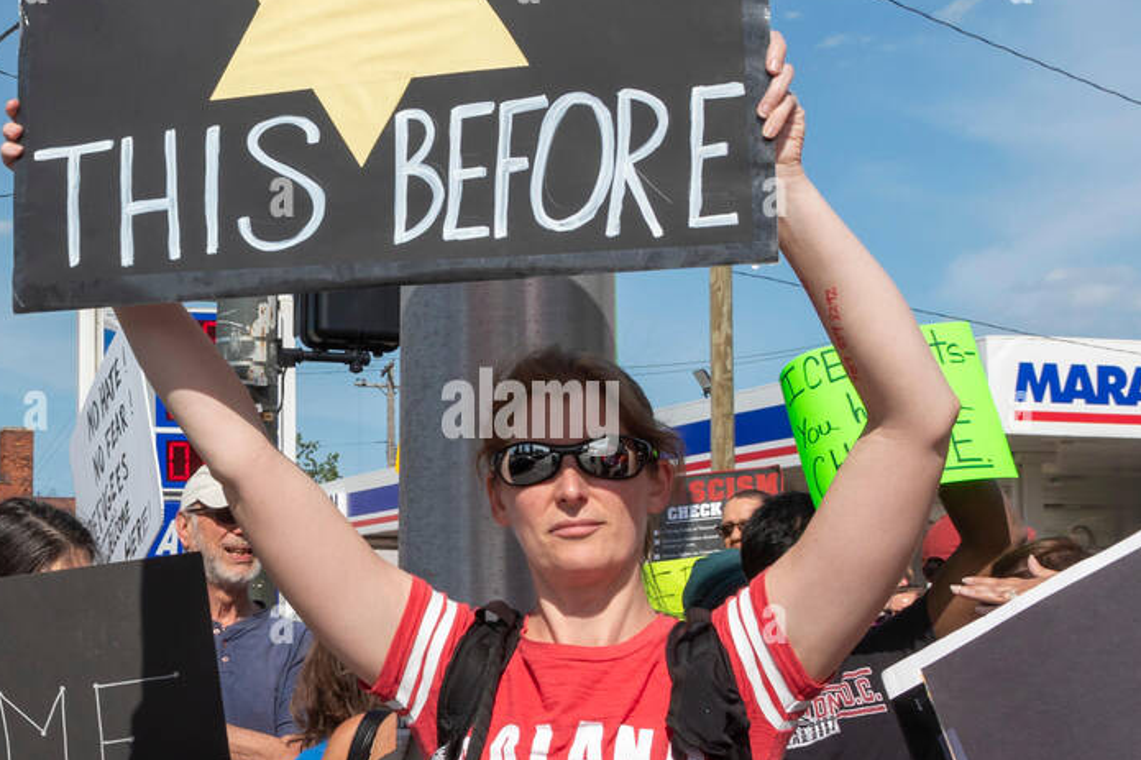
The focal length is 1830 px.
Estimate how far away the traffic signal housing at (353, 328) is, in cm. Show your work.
Edges: (293, 328), (400, 328)
Real size ≈ 32.2 cm
Apparent size = 400 - 293 = 107 px
Distance = focal length · real size / apparent size = 1830 · 32.2 / 107 = 550.7 cm
